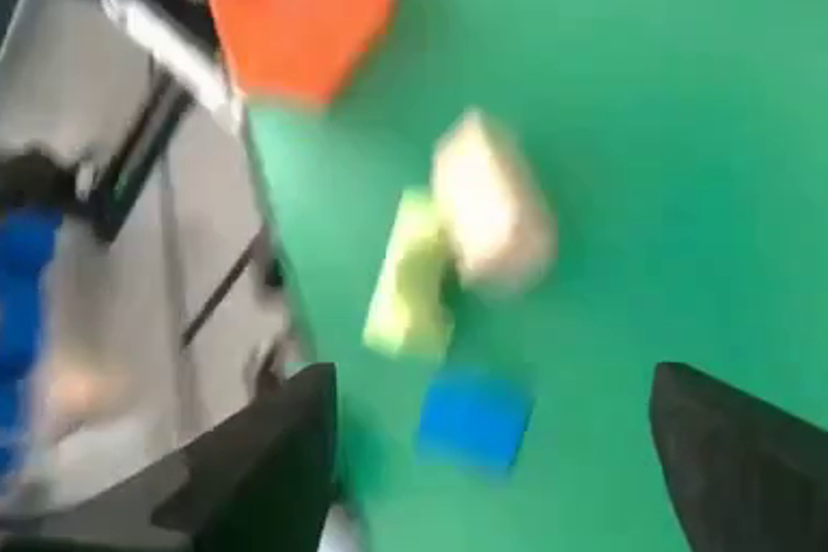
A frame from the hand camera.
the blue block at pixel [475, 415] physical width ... 1.6 inches
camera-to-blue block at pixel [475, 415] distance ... 10.9 inches
